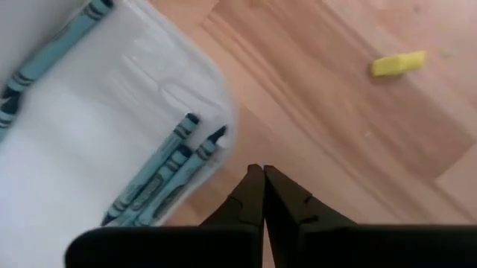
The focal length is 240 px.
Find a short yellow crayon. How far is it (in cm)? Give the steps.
Position in the image: (399, 63)
Edge pixels: (370, 70), (424, 58)
Size in the image = sqrt((424 - 370)^2 + (70 - 58)^2) = 55 px
Real size: about 3.1 cm
Depth = focal length * real size / size in the image = 240 * 3.1 / 55 = 13.5 cm
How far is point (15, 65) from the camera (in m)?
0.145
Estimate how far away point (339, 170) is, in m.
0.147
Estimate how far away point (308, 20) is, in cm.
14.2
